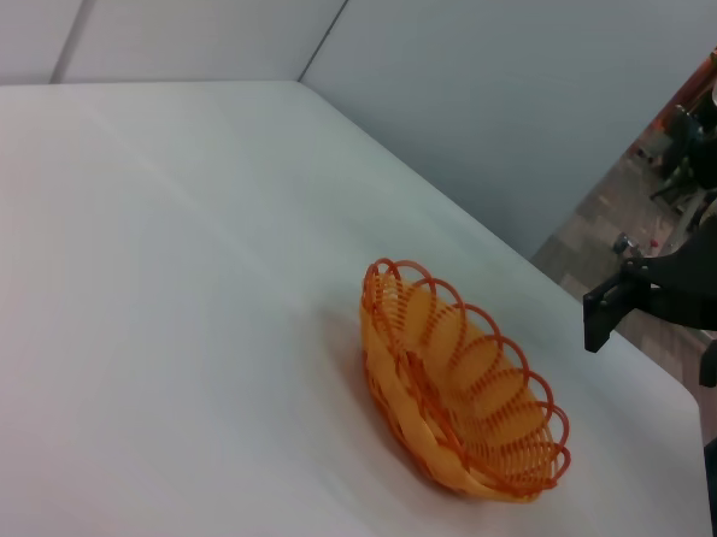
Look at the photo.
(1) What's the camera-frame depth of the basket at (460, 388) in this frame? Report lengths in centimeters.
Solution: About 50.3cm
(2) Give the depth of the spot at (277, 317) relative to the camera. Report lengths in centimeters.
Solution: About 45.8cm
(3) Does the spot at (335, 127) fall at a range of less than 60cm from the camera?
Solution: No
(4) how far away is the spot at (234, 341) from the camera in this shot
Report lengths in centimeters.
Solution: About 41.5cm
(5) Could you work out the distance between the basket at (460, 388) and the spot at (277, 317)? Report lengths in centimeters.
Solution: About 13.9cm
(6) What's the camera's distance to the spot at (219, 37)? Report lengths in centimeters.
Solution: About 67.6cm
